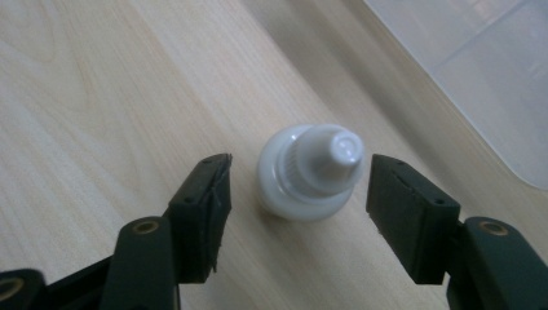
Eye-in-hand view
How far apart are the spot at <96, 20> and the spot at <455, 119> in real space, point to point? [centimeters]
=> about 19.3 cm
quick q: the spot at <455, 119> under 8 cm from the cam? (Y/N)
=> N
distance camera the spot at <340, 58>
[centimeters]
=> about 14.9 cm
From where this photo was taken, how far away is the spot at <96, 20>? [centimeters]
=> about 14.0 cm
Check: the spot at <485, 32> nearer than 39 cm to camera? (Y/N)
=> Y
